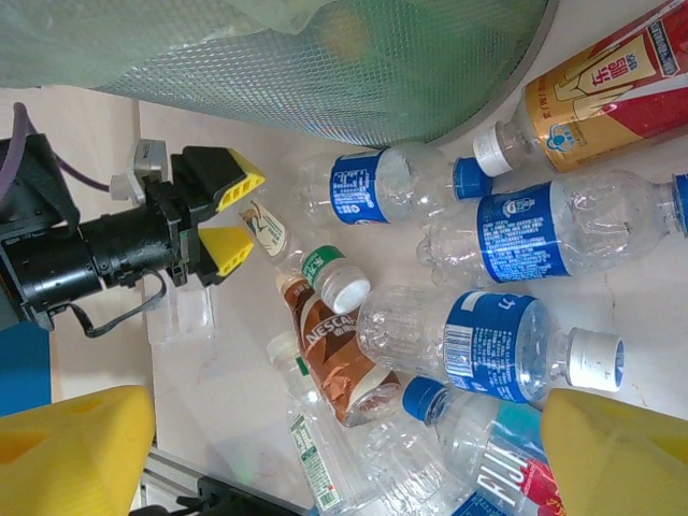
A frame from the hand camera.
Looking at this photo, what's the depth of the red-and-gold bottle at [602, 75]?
20.4 centimeters.

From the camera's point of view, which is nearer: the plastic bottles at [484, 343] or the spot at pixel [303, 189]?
The plastic bottles at [484, 343].

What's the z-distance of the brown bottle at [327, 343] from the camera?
33.6 centimeters.

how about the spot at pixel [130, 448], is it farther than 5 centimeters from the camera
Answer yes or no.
Yes.

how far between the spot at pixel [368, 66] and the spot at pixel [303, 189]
15.3 centimeters.

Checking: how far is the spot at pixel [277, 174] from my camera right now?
46.6 centimeters.

